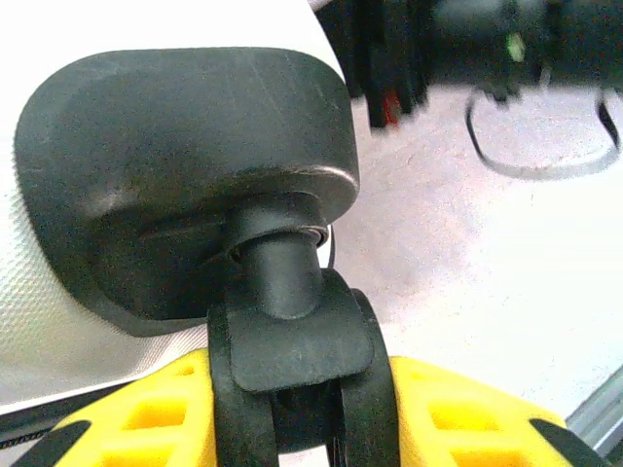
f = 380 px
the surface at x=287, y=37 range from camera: 88 millimeters
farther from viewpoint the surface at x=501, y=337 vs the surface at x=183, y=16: the surface at x=501, y=337
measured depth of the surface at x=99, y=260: 77 millimeters
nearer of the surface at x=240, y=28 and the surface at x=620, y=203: the surface at x=240, y=28
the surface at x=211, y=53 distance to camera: 77 millimeters
